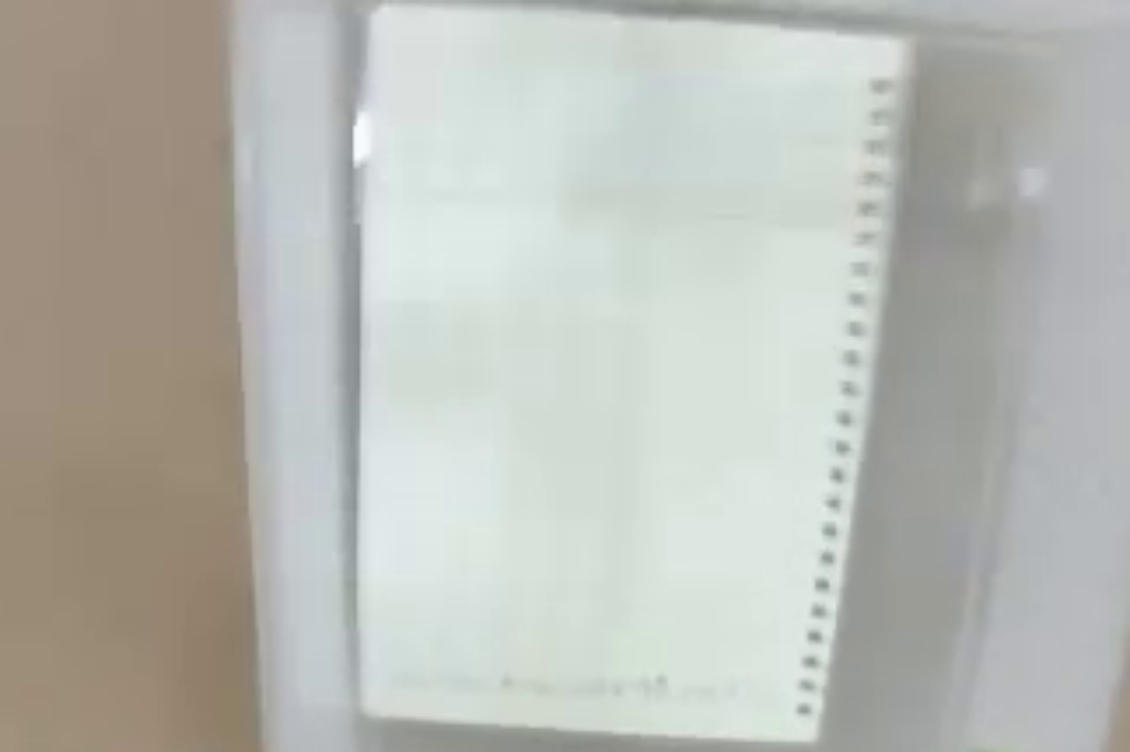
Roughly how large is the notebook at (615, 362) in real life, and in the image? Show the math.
True size ≈ 20.8 cm
Edge pixels: (589, 733), (640, 14)
Size in the image = √((640 - 589)² + (733 - 14)²) = 721 px
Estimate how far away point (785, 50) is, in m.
0.320
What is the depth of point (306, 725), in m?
0.316
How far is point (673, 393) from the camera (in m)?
0.348
